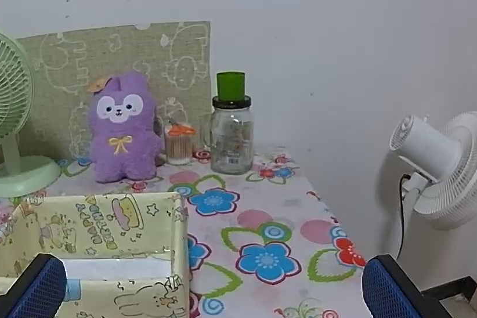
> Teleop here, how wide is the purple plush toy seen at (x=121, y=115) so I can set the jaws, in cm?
roughly 12.1 centimetres
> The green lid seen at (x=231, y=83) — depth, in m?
roughly 0.621 metres
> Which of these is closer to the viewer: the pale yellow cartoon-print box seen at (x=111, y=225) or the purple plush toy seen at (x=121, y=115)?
the pale yellow cartoon-print box
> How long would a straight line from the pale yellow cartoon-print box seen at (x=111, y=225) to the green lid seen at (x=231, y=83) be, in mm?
roughly 337 millimetres
